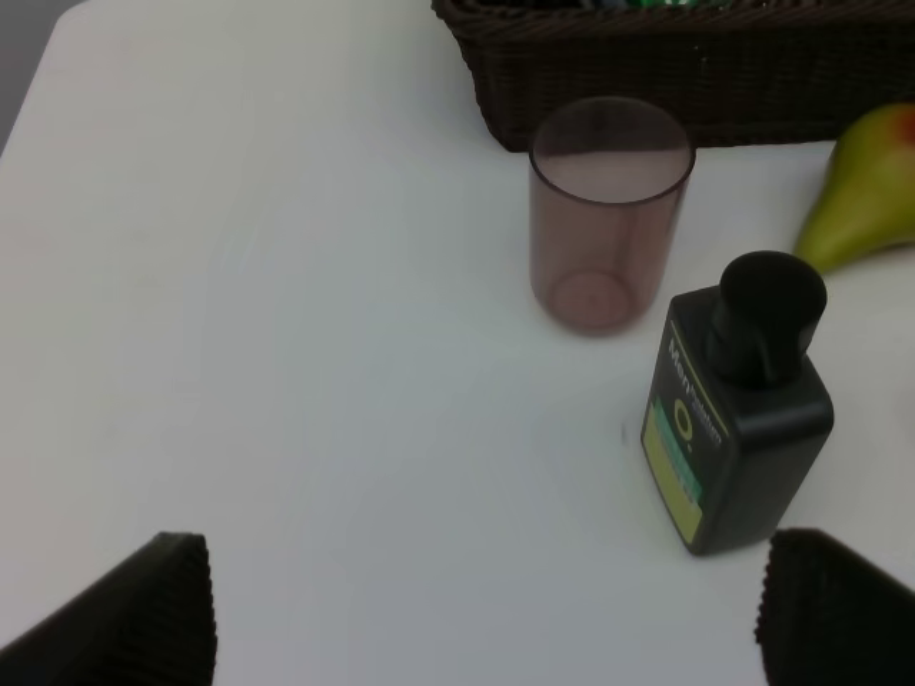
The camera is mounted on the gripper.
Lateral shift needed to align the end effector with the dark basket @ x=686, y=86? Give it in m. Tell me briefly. Probably 0.109 meters to the right.
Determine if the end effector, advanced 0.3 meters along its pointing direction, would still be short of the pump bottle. No.
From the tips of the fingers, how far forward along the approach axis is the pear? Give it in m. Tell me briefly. Approx. 0.293 meters.
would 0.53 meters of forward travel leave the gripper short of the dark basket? No.
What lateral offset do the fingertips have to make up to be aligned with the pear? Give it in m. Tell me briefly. Just about 0.181 meters to the right.
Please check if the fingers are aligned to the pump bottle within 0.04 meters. No.
